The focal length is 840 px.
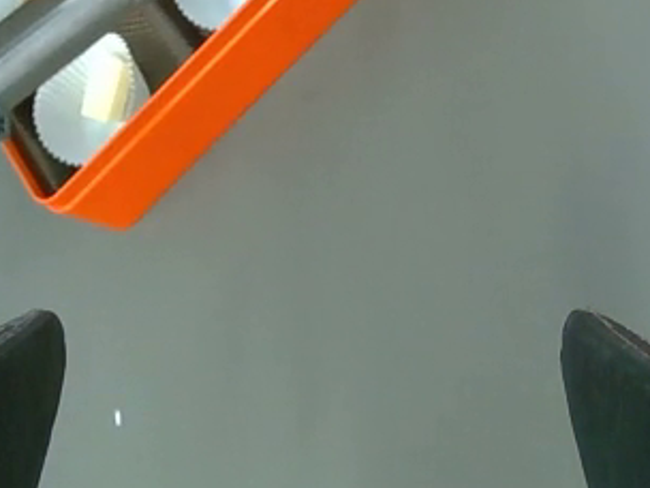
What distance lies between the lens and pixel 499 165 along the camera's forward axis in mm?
388

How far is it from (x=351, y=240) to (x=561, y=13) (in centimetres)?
14.6

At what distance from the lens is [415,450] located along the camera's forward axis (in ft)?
1.25

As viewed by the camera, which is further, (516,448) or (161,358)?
(161,358)

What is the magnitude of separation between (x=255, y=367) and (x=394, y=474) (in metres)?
0.09

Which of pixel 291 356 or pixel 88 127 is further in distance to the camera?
pixel 88 127

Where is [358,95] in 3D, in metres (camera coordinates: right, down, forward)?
(0.017, -0.076, 0.426)

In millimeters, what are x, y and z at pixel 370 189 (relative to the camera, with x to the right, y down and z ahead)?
(23, -27, 414)

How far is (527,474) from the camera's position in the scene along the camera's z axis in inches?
14.10

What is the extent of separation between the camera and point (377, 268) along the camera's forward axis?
404 millimetres

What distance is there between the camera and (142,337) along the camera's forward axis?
456 millimetres

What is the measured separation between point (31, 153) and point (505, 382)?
0.28m

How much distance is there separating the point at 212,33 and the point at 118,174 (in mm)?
88

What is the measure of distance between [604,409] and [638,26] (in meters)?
0.29

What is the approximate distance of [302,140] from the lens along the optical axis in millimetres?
435

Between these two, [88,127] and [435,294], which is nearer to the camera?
[435,294]

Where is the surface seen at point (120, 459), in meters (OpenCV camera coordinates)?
(-0.108, 0.114, 0.448)

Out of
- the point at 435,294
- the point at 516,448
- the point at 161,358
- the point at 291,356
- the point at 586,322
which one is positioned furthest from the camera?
the point at 161,358

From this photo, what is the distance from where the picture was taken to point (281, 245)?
42.9cm

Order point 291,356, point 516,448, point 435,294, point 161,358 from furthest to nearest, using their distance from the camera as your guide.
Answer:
point 161,358, point 291,356, point 435,294, point 516,448

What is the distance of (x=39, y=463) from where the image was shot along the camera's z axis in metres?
0.14

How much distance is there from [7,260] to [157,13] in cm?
18.3

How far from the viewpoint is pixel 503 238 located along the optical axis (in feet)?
1.25
